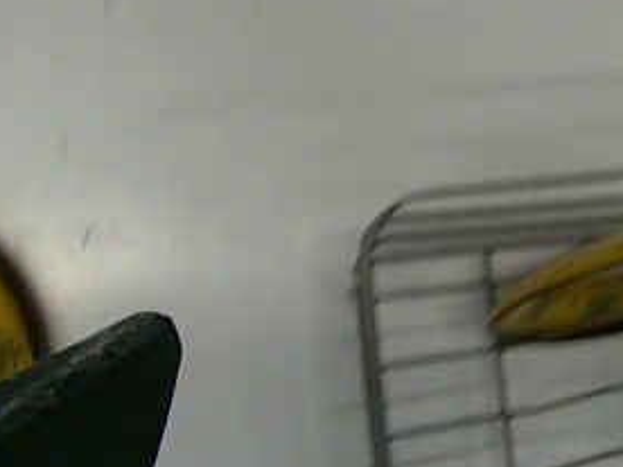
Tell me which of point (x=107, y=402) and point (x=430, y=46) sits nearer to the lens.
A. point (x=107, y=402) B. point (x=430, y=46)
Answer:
A
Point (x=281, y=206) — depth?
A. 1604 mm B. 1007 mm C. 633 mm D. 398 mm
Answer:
D
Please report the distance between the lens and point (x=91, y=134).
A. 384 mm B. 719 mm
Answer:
A
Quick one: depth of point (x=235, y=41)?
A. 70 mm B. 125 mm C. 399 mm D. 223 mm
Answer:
C
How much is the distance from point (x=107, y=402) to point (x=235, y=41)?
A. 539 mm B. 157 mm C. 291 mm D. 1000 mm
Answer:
C
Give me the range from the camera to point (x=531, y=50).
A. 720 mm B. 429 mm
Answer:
B
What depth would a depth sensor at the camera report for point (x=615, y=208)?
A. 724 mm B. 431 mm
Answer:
B
